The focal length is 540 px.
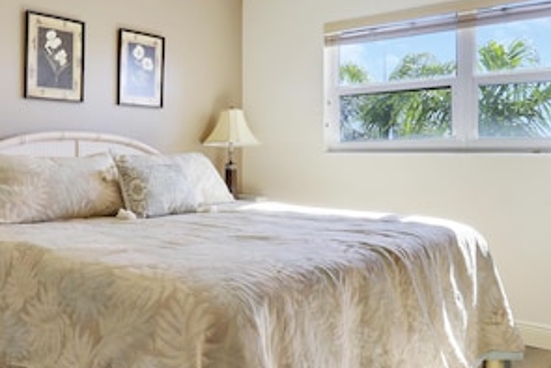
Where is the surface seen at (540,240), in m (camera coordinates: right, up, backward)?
(1.45, -0.31, -3.56)

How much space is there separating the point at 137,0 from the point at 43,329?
2.68m

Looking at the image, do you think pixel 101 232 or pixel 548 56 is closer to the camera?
pixel 101 232

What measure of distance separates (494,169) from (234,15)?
7.40 ft

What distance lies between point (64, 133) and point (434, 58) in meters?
2.50

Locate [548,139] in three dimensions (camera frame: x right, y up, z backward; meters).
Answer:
(1.52, 0.27, -3.60)

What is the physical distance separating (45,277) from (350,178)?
9.18 ft

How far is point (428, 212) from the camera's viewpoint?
3.87 meters

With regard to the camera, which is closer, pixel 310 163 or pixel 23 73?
pixel 23 73

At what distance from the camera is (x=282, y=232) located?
2287mm

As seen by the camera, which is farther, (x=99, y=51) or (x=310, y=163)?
(x=310, y=163)

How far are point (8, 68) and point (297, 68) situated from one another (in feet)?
7.40

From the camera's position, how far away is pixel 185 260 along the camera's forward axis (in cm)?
164

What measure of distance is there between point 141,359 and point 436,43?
3225mm

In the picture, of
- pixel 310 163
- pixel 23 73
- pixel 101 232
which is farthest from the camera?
pixel 310 163

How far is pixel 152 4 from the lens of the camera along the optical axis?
3.75 metres

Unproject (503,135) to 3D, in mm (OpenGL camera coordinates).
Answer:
(1333, 307, -3730)

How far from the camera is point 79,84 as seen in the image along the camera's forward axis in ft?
10.6

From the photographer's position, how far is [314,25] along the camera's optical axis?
423 centimetres

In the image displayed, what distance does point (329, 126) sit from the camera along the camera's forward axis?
4.27 metres

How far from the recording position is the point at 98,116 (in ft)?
11.1

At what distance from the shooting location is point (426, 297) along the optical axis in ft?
7.01

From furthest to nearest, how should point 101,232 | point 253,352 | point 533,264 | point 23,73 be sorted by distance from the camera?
point 533,264
point 23,73
point 101,232
point 253,352
